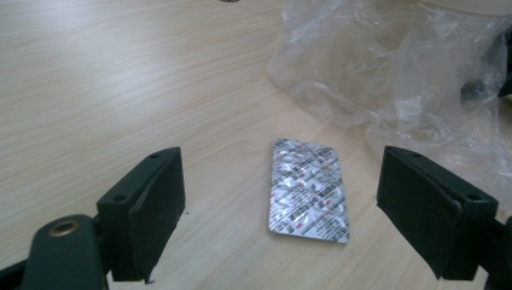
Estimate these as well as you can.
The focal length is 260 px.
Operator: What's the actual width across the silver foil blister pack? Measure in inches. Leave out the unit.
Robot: 2.2
